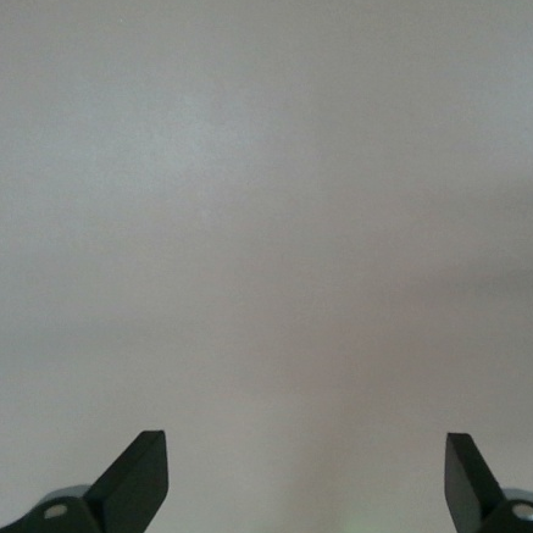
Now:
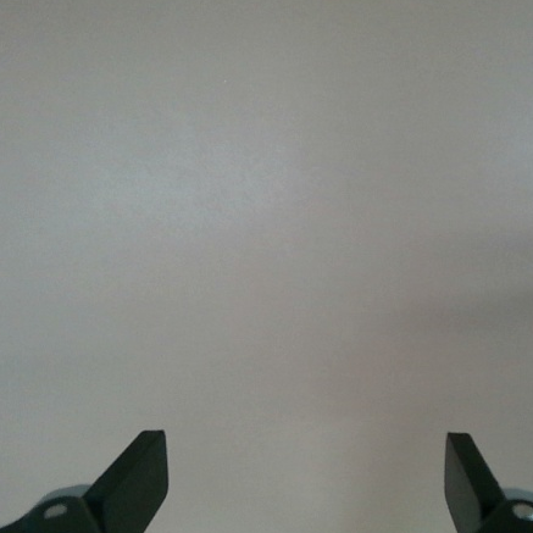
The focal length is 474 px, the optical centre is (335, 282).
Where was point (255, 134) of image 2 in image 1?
[160, 84]
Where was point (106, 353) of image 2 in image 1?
[18, 330]
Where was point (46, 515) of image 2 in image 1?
on the gripper
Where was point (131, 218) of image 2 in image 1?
[30, 183]
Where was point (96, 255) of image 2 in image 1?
out of view
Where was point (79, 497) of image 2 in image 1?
on the gripper
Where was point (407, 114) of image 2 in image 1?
[333, 56]
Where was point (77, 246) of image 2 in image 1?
out of view
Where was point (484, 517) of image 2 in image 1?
on the gripper
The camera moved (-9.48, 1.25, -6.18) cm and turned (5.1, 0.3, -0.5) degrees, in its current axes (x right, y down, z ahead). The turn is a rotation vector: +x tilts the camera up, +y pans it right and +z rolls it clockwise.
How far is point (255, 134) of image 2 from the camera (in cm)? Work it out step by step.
Match in image 1: (160, 84)
Lens distortion: small
With the camera's turn undone = (160, 84) rotated by (-5.1, -0.3, 0.5) degrees = (164, 130)
Parallax in x = 164 - 255 = -91 px
Pixels from centre = 164 - 335 = -171 px
Depth = (focal length * move right - pixels from centre * move ahead) / parallax = (474 * (-9.48) - (-171) * (-6.18)) / (-91) = (-4493.52 - 1056.78) / (-91) = -5550.3 / (-91) = 61.0 cm
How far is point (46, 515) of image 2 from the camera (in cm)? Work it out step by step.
Match in image 1: it moves with the camera, so can't triangulate
Estimated depth ≈ 10.3 cm
